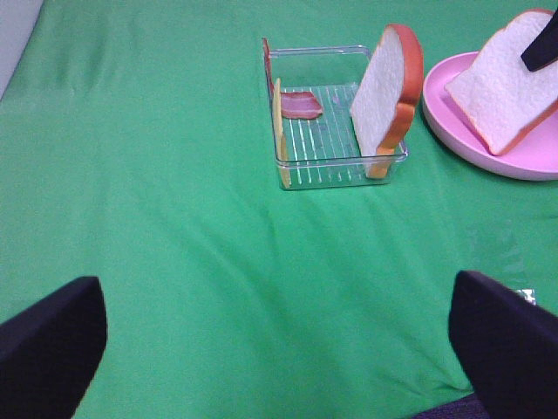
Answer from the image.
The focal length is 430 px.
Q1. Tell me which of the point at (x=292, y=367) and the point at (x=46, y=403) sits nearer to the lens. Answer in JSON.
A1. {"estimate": "point at (x=46, y=403)"}

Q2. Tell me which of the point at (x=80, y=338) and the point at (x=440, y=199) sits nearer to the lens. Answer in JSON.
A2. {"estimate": "point at (x=80, y=338)"}

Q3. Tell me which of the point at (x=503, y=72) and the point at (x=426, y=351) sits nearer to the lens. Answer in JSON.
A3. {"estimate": "point at (x=426, y=351)"}

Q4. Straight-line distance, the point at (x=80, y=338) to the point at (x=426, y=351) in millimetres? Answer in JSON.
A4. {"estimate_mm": 318}

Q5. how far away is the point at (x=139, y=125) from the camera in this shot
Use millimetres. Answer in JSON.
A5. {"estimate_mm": 518}

